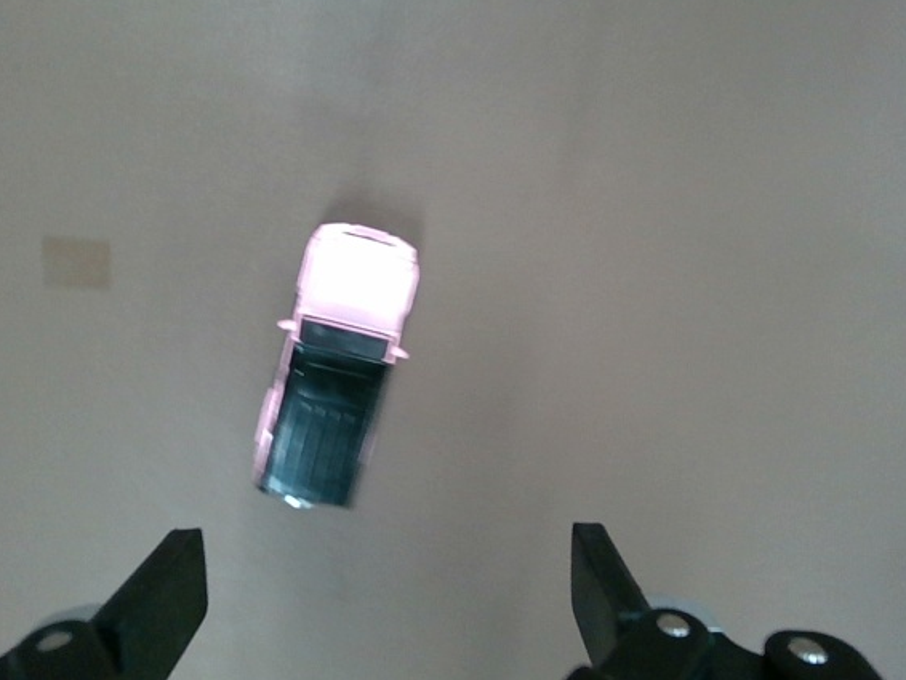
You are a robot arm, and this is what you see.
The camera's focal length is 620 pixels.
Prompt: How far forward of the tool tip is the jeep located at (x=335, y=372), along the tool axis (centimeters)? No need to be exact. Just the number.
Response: 11

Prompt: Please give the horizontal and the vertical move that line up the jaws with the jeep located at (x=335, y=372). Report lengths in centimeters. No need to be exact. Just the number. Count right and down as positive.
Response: (-3, -2)

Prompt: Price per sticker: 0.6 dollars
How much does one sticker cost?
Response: One sticker costs 0.6 dollars.

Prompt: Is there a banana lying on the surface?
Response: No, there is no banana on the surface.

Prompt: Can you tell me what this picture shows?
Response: A pink toy car with a dark roof sits on a plain greyish surface, with two black gripper fingers reaching in from the bottom corners.

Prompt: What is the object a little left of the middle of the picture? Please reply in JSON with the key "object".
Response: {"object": "toy car"}

